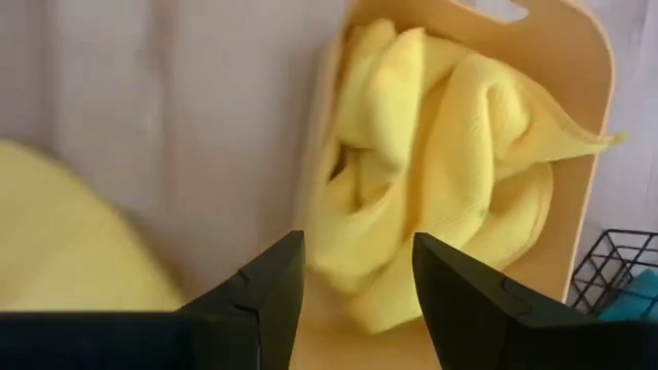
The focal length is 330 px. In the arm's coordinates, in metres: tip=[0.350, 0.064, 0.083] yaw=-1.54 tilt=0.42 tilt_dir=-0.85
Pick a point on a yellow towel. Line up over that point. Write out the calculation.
Yellow towel: pixel (78, 265)
Spot straight below the gripper: (306, 207)
Offset right in the image: about -0.104 m
Offset up in the image: about -0.020 m
Image right, in the arm's axes = (cos(yaw), sin(yaw)) = (cos(-1.54), sin(-1.54)) = (0.031, -1.000)
Image up, in the arm's axes = (-sin(yaw), cos(yaw)) = (1.000, 0.031)
Move = offset right * image right + offset up * image up = -0.104 * (0.031, -1.000) + (-0.020) * (1.000, 0.031) = (-0.023, 0.103) m
New position = tip + move = (0.350, 0.064) + (-0.023, 0.103) = (0.327, 0.167) m
Length of the move = sqrt((-0.023)^2 + 0.103^2) = 0.106 m
Already lined up (within 0.02 m)? 0.106 >= 0.02, so no
